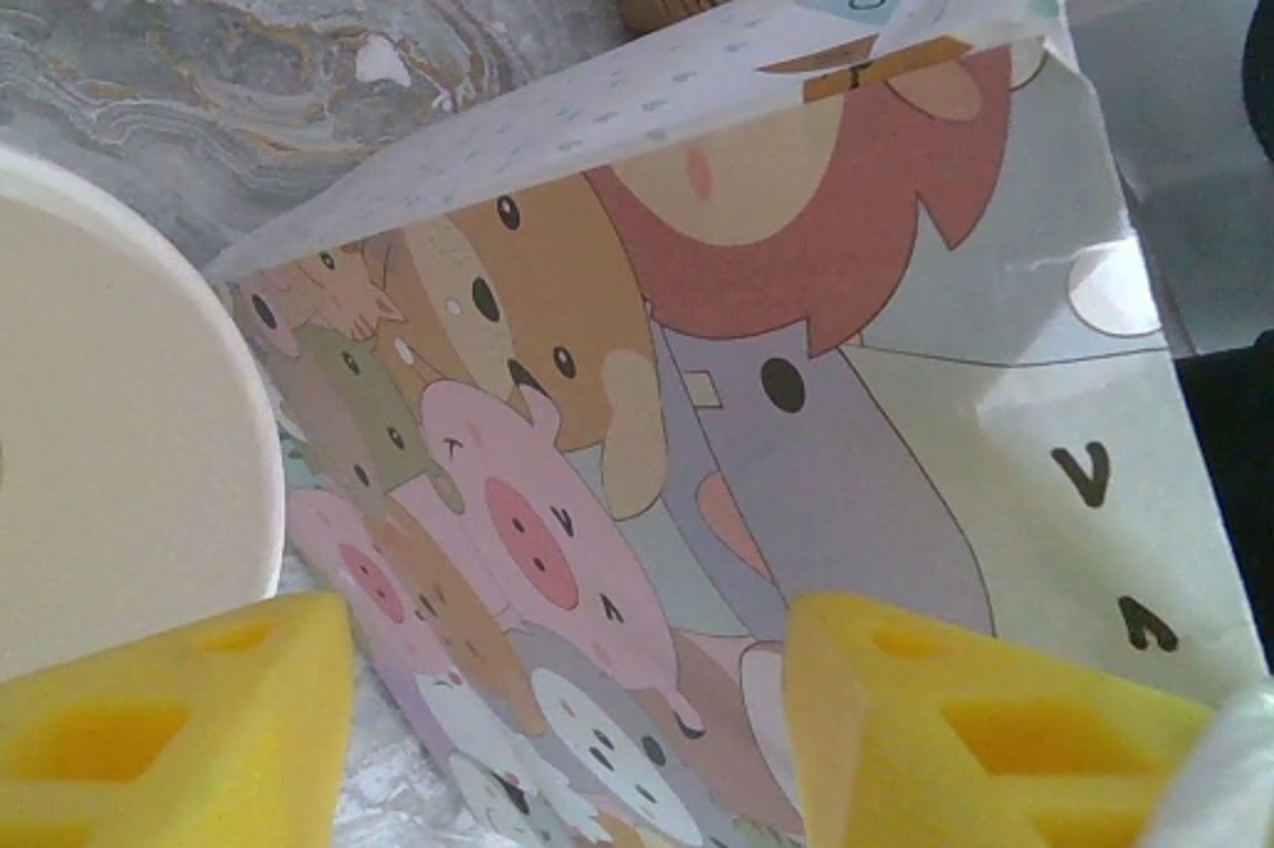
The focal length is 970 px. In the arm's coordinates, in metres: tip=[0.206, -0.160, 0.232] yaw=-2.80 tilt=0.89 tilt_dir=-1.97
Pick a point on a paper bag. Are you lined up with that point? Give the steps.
Paper bag: at (758, 310)
Where the gripper would land if lowered straight down: (52, 515)
Offset right in the picture ≈ 0.030 m
Offset up in the picture ≈ 0.035 m
Picture right, in the arm's axes = (cos(yaw), sin(yaw)) = (cos(-2.80), sin(-2.80)) = (-0.942, -0.335)
Picture up, in the arm's axes = (-sin(yaw), cos(yaw)) = (0.335, -0.942)
Move = offset right × picture right + offset up × picture up = 0.030 × (-0.942, -0.335) + 0.035 × (0.335, -0.942) = (-0.017, -0.043) m
New position = tip + move = (0.206, -0.160) + (-0.017, -0.043) = (0.189, -0.203) m
Distance to move = √((-0.017)² + (-0.043)²) = 0.046 m
Lined up (within 0.02 m)? 0.046 ≥ 0.02, so no
